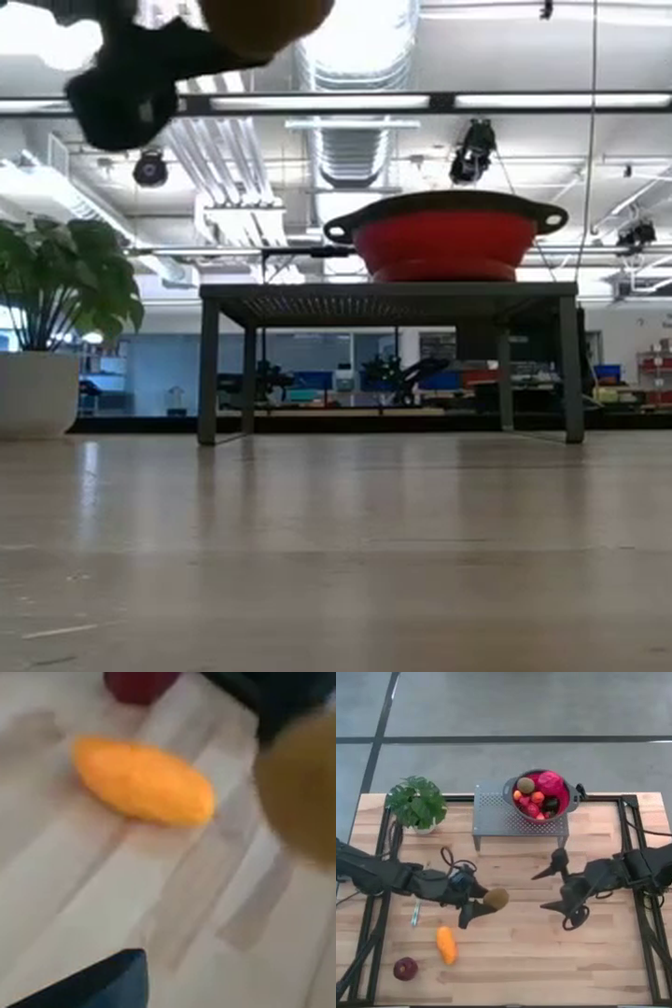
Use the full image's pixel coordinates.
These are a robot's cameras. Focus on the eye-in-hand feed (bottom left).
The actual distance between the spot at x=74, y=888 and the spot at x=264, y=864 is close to 17 cm.
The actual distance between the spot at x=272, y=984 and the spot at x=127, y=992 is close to 34 cm.
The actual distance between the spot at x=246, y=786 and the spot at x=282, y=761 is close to 37 cm.
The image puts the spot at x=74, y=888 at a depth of 41 cm.
